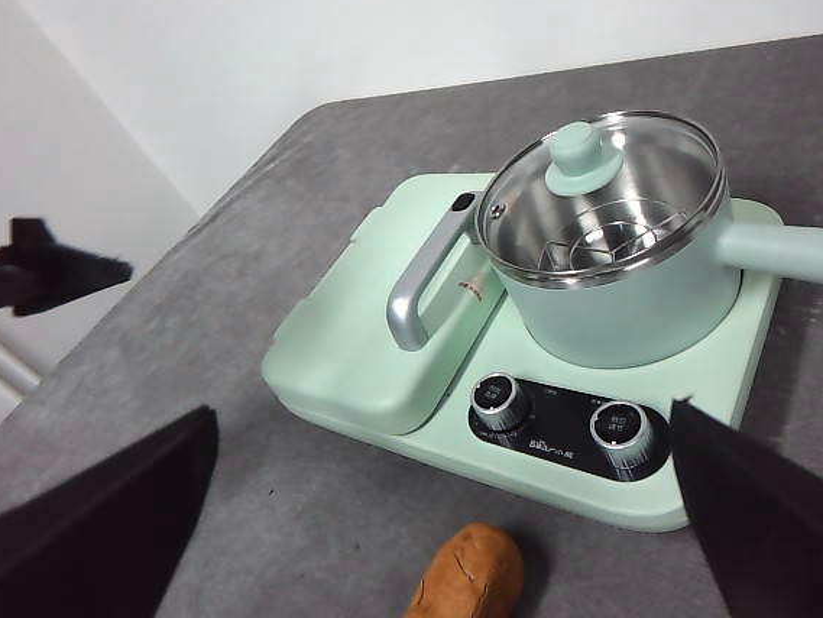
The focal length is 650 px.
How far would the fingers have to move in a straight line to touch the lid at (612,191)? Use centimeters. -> 34cm
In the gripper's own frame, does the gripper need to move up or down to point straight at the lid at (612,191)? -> down
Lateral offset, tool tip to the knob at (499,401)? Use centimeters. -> right by 4cm
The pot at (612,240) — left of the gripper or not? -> no
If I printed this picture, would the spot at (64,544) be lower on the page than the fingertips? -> yes
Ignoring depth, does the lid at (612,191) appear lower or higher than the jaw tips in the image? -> higher
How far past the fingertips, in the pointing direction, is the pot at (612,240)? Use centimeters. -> 32cm
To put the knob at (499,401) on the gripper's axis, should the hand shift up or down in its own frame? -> down
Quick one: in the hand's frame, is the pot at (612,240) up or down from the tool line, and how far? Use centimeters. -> down by 7cm
